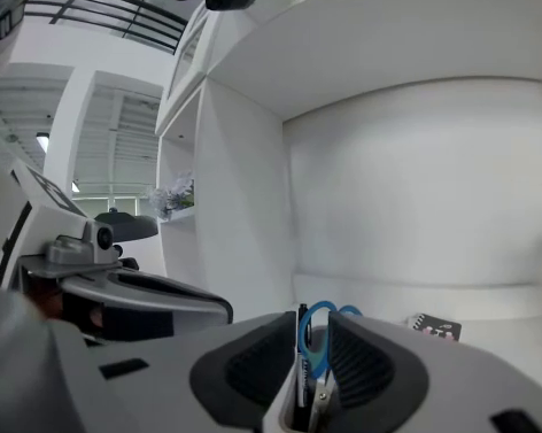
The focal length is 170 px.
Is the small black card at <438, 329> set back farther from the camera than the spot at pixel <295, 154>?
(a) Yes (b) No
b
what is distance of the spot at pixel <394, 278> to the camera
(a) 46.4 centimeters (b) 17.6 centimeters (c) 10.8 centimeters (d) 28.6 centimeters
d
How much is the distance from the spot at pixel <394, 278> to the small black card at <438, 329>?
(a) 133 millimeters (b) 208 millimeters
a
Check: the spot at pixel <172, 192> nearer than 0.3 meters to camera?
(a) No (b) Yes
a
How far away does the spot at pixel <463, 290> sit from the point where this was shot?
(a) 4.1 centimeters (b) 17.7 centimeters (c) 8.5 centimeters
b
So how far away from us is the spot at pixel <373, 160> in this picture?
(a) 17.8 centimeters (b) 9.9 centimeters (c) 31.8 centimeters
c
